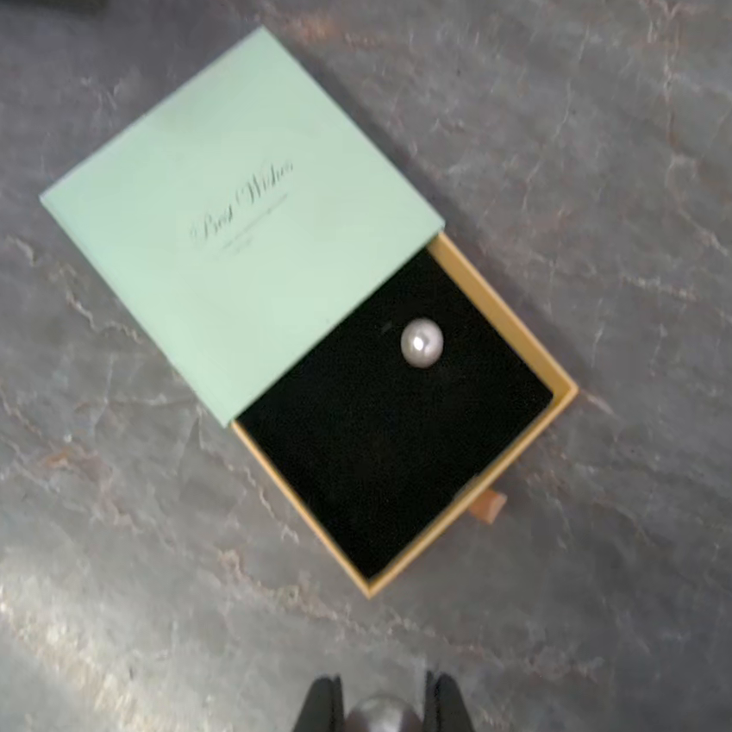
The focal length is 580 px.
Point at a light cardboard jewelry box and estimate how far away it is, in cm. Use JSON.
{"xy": [245, 219], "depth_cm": 18.2}
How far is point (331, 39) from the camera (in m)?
0.237
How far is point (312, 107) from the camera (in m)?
0.191
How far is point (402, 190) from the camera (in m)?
0.186
